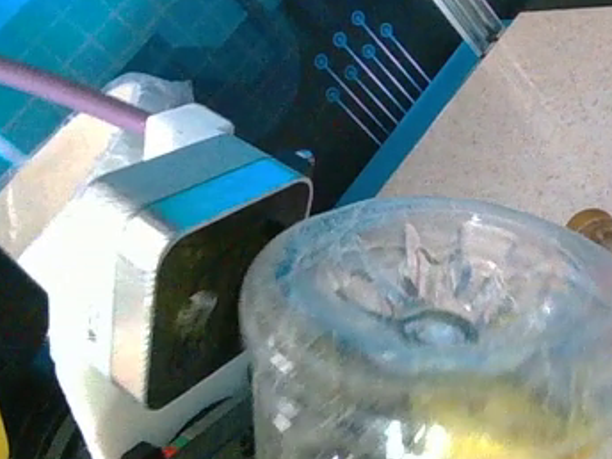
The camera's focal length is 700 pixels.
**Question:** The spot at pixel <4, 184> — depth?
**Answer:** The camera is 70.2 cm from the spot at pixel <4, 184>.

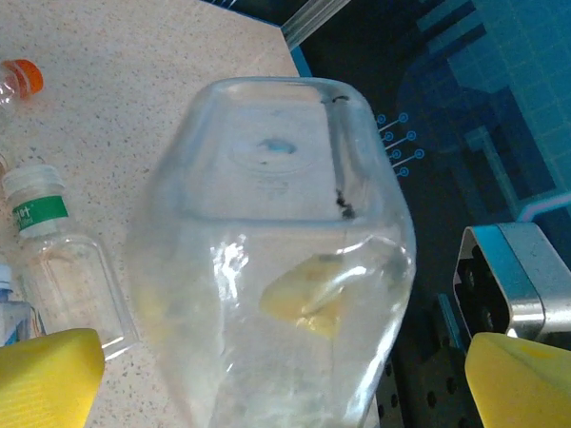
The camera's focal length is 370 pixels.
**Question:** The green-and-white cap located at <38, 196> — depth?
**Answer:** The camera is 27.8 cm from the green-and-white cap located at <38, 196>.

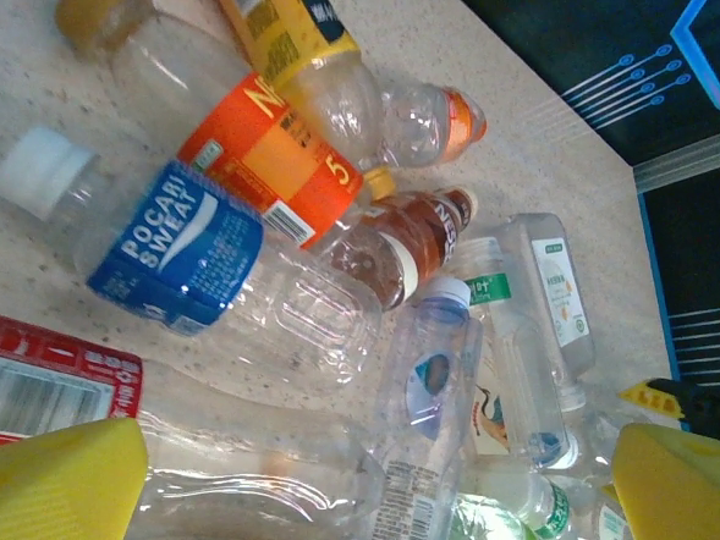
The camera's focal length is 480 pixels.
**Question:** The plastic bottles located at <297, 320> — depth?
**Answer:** The camera is 20.5 cm from the plastic bottles located at <297, 320>.

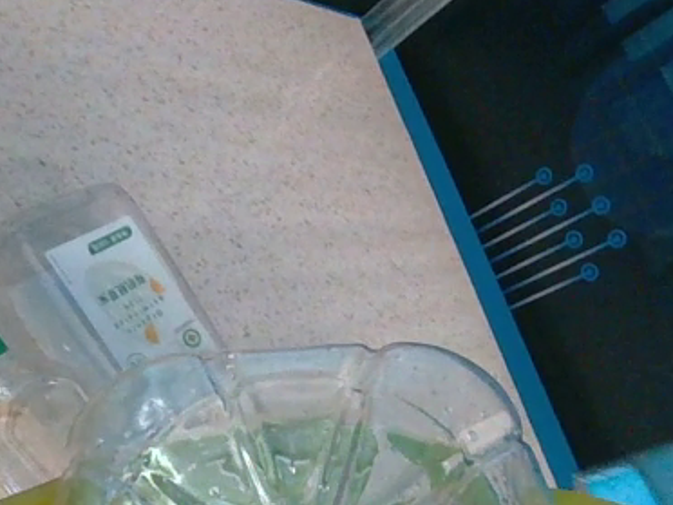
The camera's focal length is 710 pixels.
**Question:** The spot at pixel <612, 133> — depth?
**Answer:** The camera is 68.9 cm from the spot at pixel <612, 133>.

